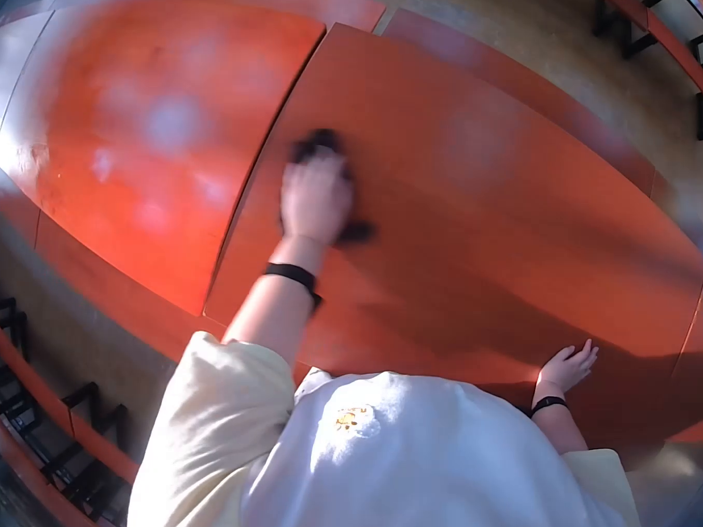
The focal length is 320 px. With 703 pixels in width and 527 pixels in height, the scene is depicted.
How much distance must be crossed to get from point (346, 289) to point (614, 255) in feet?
1.757

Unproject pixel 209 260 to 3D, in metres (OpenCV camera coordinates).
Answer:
(-0.299, -0.004, 0.624)

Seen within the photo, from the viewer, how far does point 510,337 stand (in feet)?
1.697

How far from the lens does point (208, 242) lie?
65.8 cm

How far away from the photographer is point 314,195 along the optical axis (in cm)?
46.6

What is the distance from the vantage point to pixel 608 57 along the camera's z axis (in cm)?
103.9

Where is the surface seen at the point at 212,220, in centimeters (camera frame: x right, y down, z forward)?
(-33.4, -9.7, 70.7)

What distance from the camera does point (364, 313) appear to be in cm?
55.2

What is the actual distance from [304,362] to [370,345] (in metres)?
0.134

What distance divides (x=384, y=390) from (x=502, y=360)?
0.366 metres

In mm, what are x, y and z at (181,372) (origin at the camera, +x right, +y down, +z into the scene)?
(-161, 103, 257)

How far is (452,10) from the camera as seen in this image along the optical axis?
1142mm

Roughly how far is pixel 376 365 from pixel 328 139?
1.319 ft

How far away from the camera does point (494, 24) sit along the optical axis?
1145 millimetres

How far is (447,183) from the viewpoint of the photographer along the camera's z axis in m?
0.507

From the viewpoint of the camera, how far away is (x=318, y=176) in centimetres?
47.0
